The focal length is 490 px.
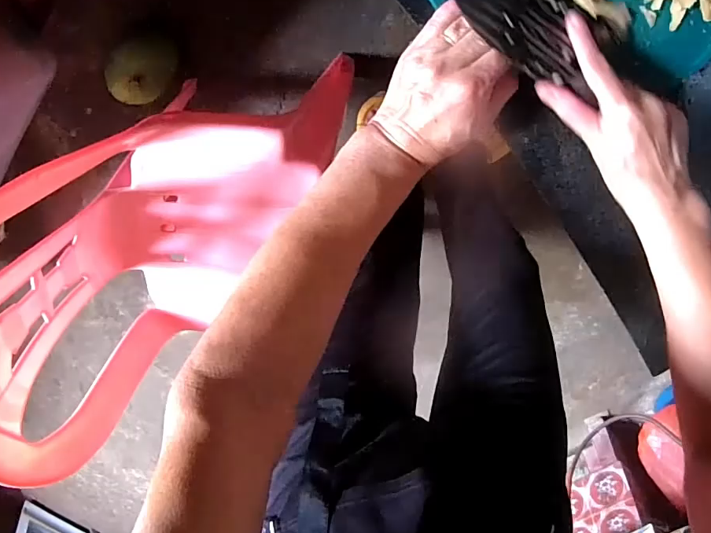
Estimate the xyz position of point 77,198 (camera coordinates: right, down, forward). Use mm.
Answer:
(-743, -189, 1118)

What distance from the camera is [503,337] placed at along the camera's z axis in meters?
0.563

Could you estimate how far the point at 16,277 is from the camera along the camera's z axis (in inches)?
21.68

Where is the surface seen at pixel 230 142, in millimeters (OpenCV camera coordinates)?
(-176, -171, 639)

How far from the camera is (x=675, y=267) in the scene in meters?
0.285

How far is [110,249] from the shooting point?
2.379 feet

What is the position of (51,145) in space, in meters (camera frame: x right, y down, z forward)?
(-0.866, -0.345, 1.129)

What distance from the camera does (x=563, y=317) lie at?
1.362 meters

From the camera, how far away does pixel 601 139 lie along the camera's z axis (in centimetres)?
29.6

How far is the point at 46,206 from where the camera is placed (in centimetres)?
116.0

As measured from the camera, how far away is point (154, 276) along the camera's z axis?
0.805 metres

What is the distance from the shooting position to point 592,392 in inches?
59.82

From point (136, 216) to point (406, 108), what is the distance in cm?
55.8

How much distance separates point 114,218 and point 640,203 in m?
0.712

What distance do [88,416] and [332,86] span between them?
25.82 inches
